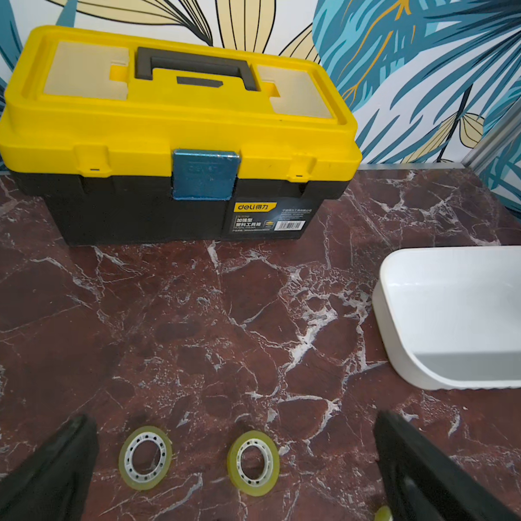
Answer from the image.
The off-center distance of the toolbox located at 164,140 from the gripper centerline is 6.5 cm to the left.
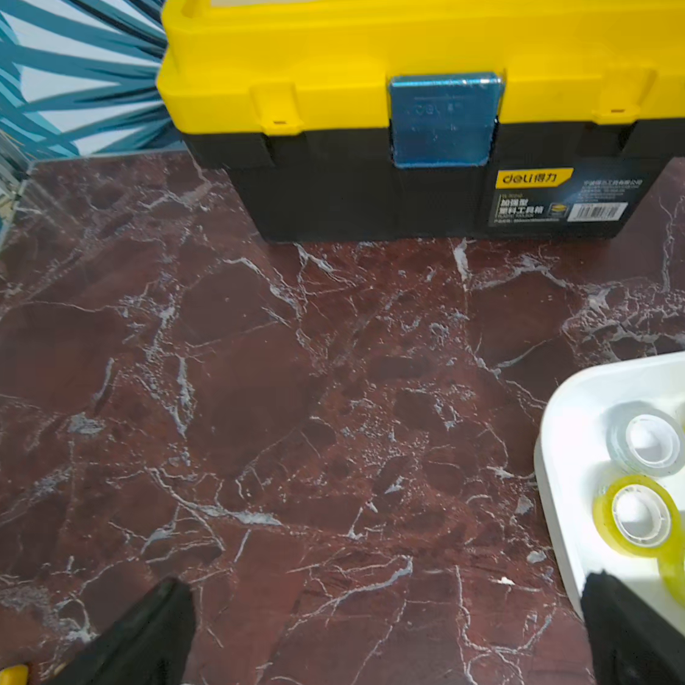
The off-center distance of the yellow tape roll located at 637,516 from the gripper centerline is 17.5 cm to the right.
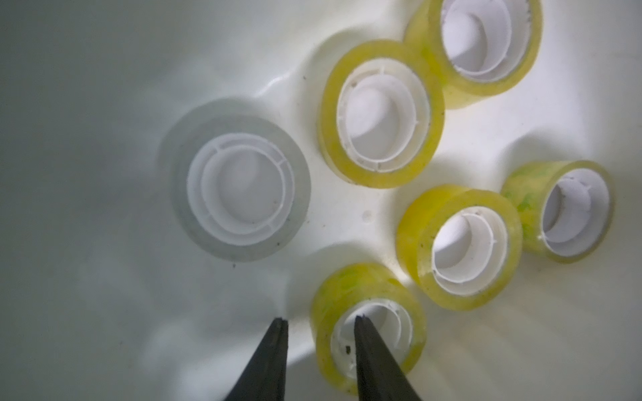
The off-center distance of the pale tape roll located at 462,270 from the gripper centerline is 7.0 cm to the right.
